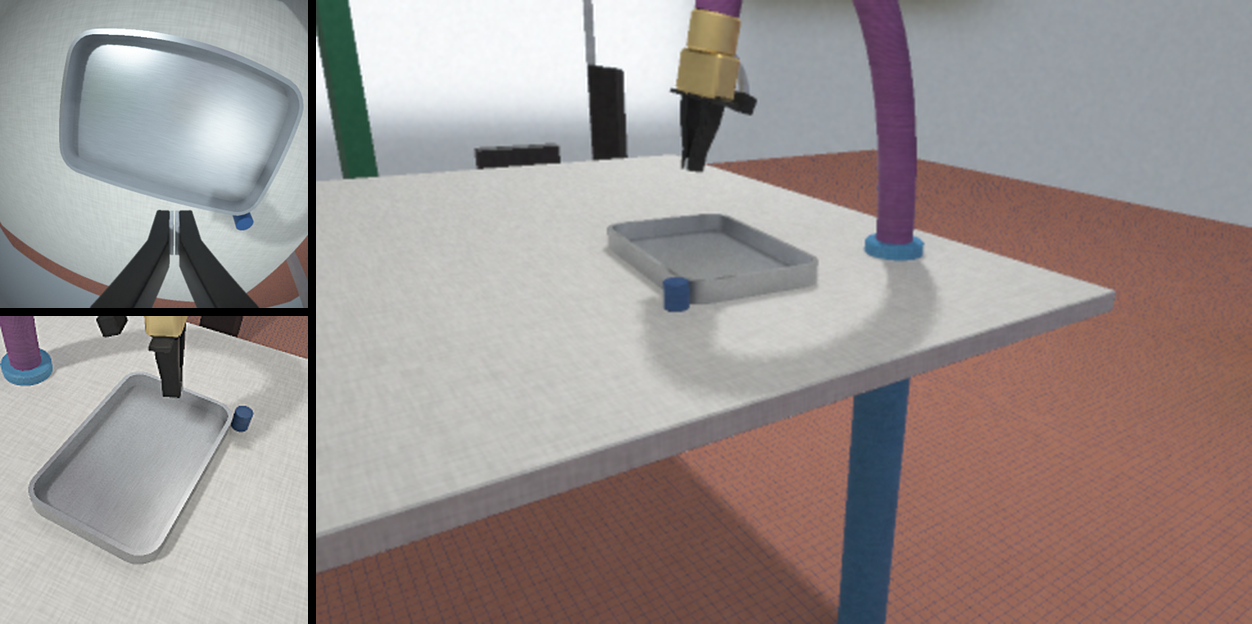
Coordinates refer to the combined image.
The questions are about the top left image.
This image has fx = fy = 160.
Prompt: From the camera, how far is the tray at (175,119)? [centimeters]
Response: 20.1 centimeters

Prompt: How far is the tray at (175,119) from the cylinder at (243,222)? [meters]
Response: 0.183 meters

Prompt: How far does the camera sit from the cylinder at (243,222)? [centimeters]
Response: 20.4 centimeters

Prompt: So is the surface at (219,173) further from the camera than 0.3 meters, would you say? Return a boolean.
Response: False

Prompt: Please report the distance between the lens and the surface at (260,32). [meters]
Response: 0.133 meters

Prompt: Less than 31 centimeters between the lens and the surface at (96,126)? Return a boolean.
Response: True

